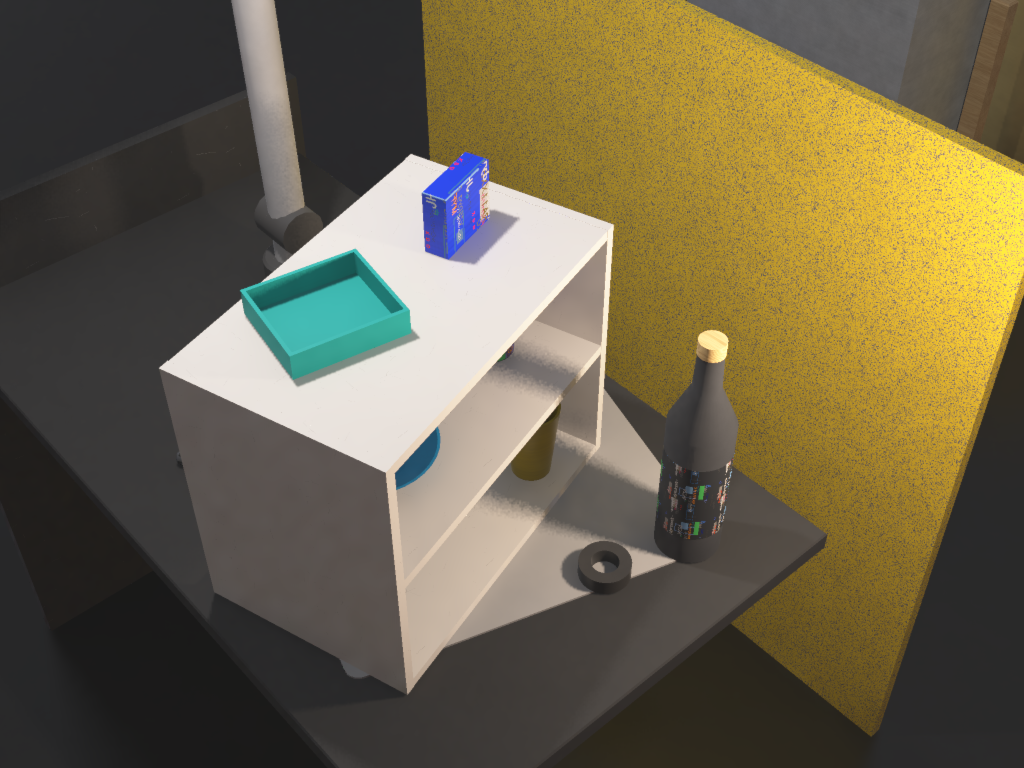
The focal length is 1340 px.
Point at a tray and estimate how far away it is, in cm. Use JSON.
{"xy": [325, 313], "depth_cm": 131.2}
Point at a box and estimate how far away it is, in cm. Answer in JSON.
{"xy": [456, 205], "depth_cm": 135.1}
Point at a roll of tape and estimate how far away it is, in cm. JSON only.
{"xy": [600, 578], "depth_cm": 147.6}
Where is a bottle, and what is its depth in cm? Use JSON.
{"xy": [697, 459], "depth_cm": 140.2}
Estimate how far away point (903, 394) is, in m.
1.744
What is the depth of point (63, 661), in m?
2.268
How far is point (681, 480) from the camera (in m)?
1.432
